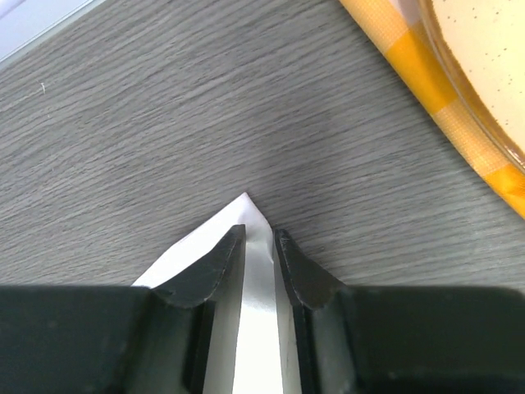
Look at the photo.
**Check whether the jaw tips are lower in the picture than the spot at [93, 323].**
no

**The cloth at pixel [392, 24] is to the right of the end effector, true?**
yes

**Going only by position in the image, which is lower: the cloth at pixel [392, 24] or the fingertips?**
the fingertips

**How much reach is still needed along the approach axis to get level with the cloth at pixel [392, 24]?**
~22 mm

